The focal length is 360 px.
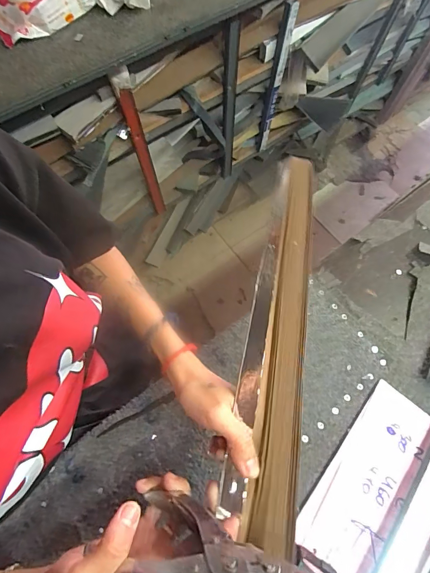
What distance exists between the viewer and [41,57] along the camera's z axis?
48.5 centimetres

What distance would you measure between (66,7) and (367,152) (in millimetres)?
1603

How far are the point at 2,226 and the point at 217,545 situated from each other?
0.876 ft

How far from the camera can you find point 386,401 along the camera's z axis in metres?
0.44

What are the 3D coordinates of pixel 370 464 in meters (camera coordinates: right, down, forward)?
(0.171, 0.193, 0.419)

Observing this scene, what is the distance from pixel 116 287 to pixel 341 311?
11.49 inches

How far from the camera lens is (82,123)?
1.996 ft

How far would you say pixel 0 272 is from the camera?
232 millimetres

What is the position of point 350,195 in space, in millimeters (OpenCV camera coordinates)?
(630, -430, 1623)

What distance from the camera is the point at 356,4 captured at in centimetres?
81.1

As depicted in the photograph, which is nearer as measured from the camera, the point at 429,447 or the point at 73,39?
the point at 429,447

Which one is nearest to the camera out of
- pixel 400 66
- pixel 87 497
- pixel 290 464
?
pixel 290 464

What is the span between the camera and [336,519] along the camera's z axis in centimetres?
39.9

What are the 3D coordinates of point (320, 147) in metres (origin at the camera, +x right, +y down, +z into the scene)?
(0.453, -0.599, 1.463)

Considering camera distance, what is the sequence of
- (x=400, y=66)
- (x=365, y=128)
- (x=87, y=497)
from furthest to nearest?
(x=365, y=128) → (x=400, y=66) → (x=87, y=497)

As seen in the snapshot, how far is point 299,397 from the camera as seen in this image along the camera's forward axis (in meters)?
0.32

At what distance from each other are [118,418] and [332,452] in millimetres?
246

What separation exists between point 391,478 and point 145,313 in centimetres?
32.1

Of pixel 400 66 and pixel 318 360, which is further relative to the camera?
pixel 400 66

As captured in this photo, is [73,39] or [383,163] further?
[383,163]

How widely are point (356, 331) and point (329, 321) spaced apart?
0.04 m

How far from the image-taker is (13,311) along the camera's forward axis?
23.6cm

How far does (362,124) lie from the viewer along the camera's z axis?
1579 mm
